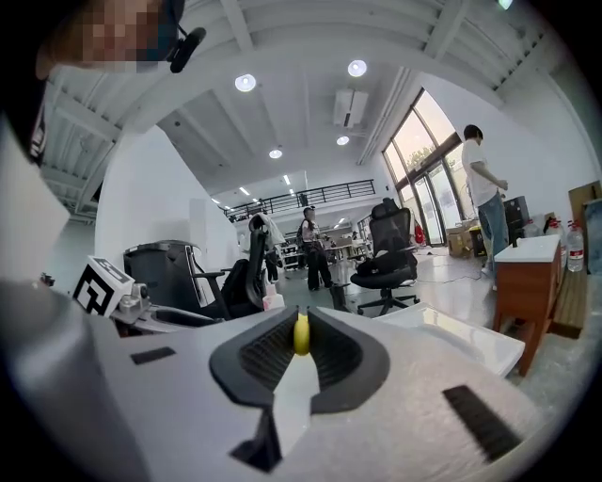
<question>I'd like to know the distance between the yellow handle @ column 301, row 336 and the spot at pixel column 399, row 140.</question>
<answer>~5.91 m.</answer>
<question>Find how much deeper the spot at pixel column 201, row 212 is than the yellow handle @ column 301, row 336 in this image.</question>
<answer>~1.85 m.</answer>
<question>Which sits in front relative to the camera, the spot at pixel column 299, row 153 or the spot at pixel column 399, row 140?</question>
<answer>The spot at pixel column 399, row 140.</answer>
